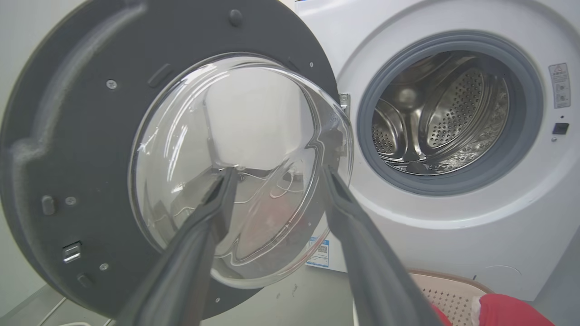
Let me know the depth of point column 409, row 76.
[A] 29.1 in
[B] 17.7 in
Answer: A
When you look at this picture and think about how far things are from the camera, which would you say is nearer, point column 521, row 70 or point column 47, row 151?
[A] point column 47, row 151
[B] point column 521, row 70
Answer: A
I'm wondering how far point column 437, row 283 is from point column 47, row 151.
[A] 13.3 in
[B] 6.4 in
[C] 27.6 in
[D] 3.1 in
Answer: C
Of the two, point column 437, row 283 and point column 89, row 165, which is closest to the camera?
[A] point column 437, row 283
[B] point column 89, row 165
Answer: B
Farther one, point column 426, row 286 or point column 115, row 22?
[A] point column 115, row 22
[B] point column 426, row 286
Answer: B
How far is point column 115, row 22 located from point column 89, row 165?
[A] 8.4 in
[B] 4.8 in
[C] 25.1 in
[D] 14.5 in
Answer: B
